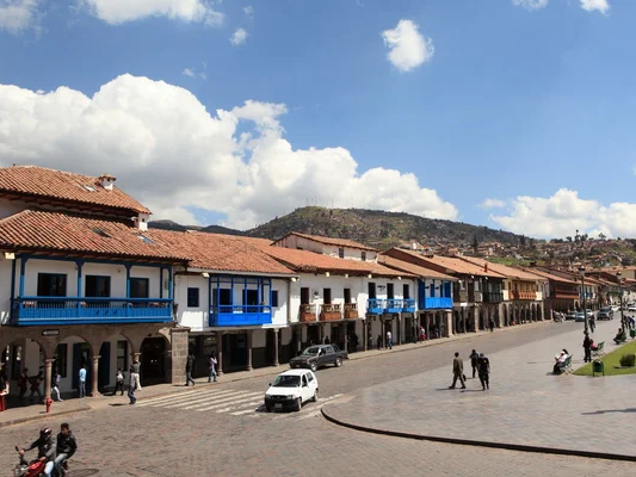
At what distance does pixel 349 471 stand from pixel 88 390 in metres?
17.7

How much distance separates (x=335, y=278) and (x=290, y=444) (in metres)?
27.4

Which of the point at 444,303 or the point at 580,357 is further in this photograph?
the point at 444,303

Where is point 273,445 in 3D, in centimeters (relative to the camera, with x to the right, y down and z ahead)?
(-120, 565, 1530)

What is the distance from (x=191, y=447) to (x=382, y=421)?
594 centimetres

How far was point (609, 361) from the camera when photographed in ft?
97.2

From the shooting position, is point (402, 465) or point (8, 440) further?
point (8, 440)

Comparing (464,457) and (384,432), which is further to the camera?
(384,432)

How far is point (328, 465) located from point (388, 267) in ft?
132

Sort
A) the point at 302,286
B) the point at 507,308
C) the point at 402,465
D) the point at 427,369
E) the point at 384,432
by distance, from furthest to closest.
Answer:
the point at 507,308
the point at 302,286
the point at 427,369
the point at 384,432
the point at 402,465

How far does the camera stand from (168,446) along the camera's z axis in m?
15.5

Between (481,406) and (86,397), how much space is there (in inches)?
664

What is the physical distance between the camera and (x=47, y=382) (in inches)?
904

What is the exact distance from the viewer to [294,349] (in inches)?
1567

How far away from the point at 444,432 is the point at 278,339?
23447 mm

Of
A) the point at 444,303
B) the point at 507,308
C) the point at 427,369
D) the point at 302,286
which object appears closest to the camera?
the point at 427,369

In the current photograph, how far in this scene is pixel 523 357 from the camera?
35.7 m

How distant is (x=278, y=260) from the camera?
128 feet

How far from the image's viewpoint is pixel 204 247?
114 feet

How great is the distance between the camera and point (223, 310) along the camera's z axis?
31858 mm

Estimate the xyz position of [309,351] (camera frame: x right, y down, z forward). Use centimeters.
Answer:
(-49, 670, 3329)

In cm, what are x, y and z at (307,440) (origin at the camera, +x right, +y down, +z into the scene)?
(-30, 572, 1586)

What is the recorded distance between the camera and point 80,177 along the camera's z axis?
105 ft
